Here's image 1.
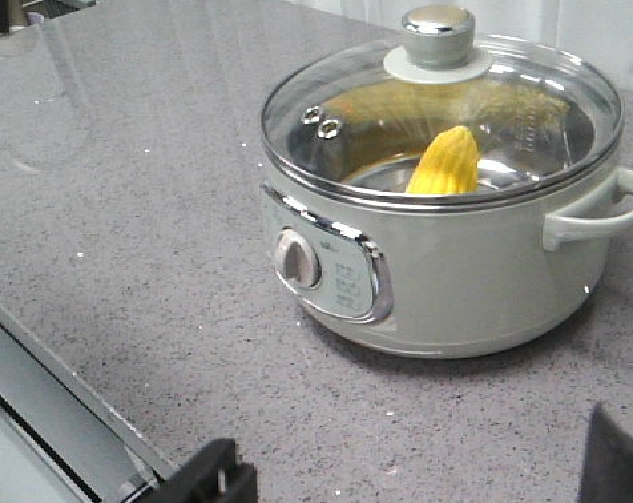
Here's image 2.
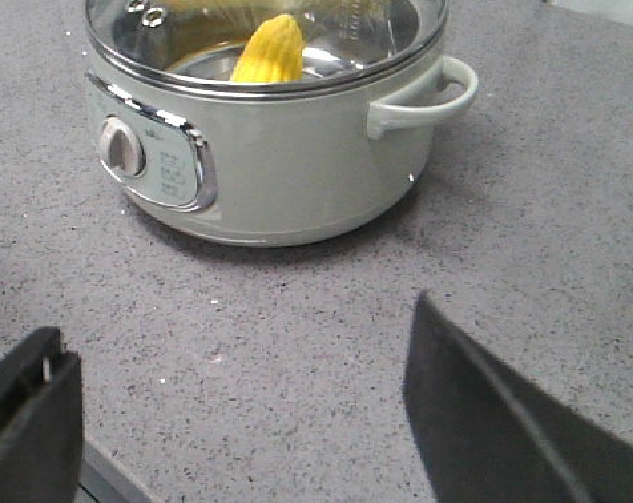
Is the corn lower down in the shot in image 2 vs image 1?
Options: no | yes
no
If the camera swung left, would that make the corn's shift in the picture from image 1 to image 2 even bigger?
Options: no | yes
no
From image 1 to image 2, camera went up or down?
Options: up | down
down
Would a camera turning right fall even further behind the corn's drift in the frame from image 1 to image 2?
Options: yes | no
yes
